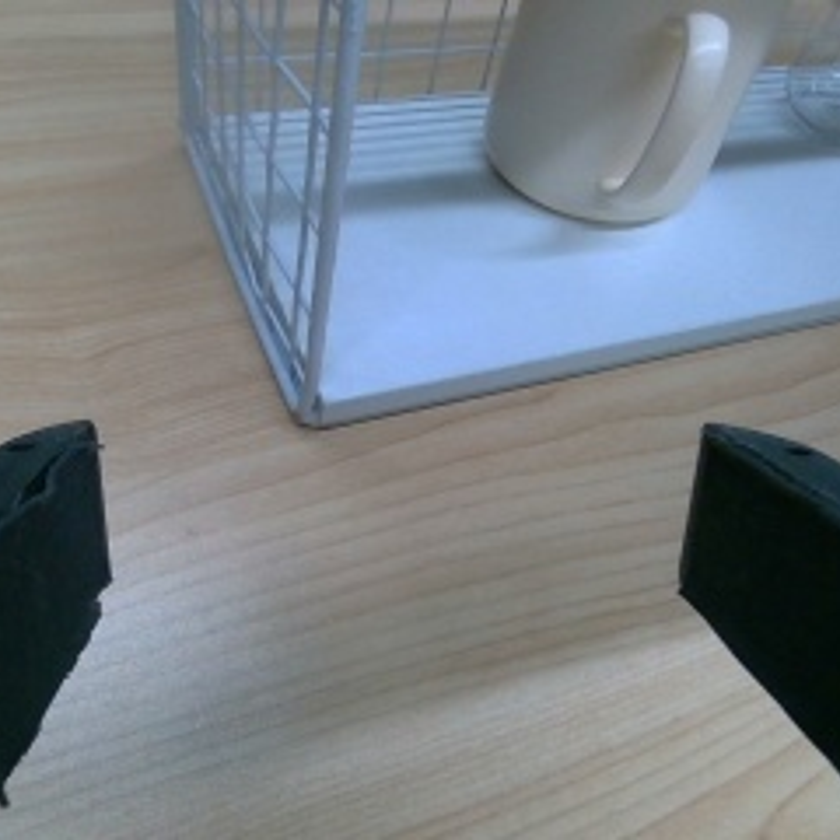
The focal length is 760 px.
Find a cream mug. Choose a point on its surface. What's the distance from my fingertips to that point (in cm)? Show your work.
Where the fingertips would meet: at (383, 470), depth ≈ 11.4 cm
Cream mug: at (607, 106), depth ≈ 23.9 cm
Forward = object depth − fingertip depth = 23.9 − 11.4 = 12.5 cm
Right of the fingertips ≈ 8.2 cm
Down from the fingertips ≈ -10.7 cm
Total distance = √(forward² + right² + down²) = √(12.5² + 8.2² + (-10.7)²) = 18.4 cm
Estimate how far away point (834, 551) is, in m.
0.071
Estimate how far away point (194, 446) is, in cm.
21.9
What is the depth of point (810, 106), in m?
0.327
